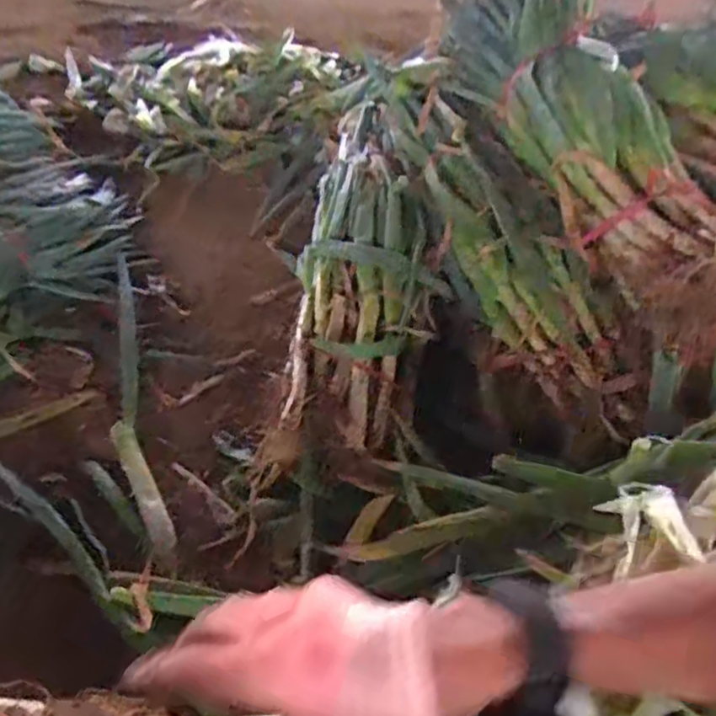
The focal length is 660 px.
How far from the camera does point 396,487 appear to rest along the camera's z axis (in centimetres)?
80.9

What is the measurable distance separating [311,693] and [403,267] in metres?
0.780

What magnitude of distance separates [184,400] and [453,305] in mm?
432

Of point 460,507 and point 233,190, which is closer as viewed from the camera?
point 460,507

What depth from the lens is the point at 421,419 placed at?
2.934 feet

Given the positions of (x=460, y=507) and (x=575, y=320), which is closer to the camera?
(x=460, y=507)

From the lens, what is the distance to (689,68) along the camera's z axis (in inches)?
46.65

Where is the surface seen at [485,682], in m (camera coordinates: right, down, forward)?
(0.058, 0.148, 0.301)

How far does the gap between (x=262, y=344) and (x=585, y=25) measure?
69.5cm

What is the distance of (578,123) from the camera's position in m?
0.982

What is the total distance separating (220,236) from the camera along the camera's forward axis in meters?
1.348

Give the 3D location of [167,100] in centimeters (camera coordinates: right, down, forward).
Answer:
(-46.7, -63.0, 162.3)

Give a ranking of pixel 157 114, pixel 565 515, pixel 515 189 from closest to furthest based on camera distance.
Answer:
1. pixel 565 515
2. pixel 515 189
3. pixel 157 114

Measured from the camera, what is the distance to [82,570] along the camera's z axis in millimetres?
756

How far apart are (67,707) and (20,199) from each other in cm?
85.0

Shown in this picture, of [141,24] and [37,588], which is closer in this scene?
[37,588]

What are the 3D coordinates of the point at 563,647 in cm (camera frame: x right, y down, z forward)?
(9.9, 13.9, 31.9)

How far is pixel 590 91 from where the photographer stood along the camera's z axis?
981 millimetres

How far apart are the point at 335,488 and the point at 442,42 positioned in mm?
862

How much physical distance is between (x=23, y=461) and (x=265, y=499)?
0.325 meters

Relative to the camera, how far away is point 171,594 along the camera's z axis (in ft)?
2.427

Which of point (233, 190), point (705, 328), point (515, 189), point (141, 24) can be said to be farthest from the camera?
point (141, 24)

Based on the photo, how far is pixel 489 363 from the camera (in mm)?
957
